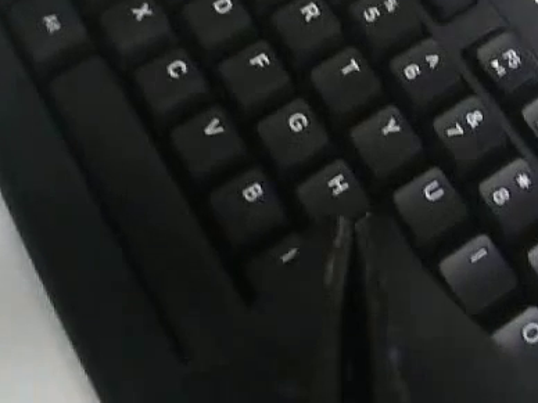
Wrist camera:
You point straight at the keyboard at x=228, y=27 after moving 3.1 centimetres to the left and 3.1 centimetres up.
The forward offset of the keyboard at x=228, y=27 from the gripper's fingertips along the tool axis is 7.5 centimetres.
